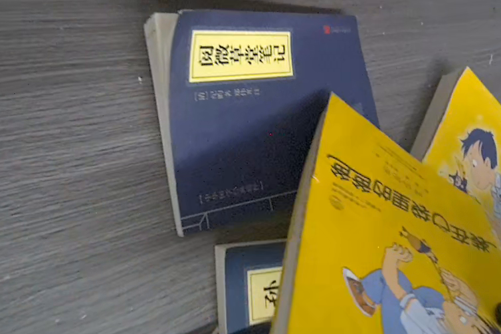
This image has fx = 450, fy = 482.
If this photo were rotated 90 degrees clockwise, would the navy book at (246, 70) be below or above the yellow cartoon book at (472, 142)? above
Which of the navy book at (246, 70) or the yellow cartoon book at (472, 142) would a wiper moving downward from the image's top border reach sooner? the navy book
To centre the yellow cartoon book at (472, 142), which direction would be productive to pan, left or right? right
